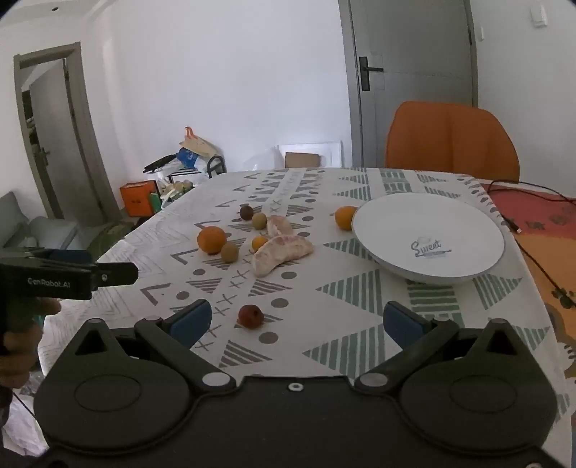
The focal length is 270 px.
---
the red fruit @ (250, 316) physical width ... 1.1 in
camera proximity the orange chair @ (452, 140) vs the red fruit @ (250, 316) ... the red fruit
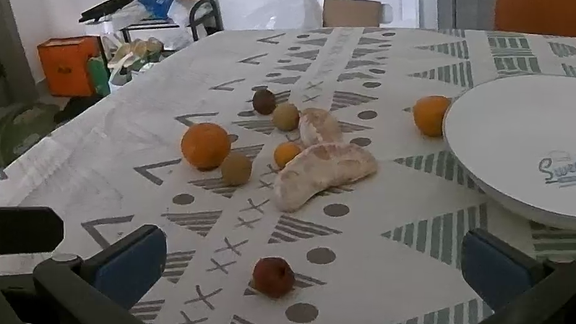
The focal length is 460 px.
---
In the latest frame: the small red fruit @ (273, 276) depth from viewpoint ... 10.5 in
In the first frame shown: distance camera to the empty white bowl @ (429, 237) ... 13.9 in
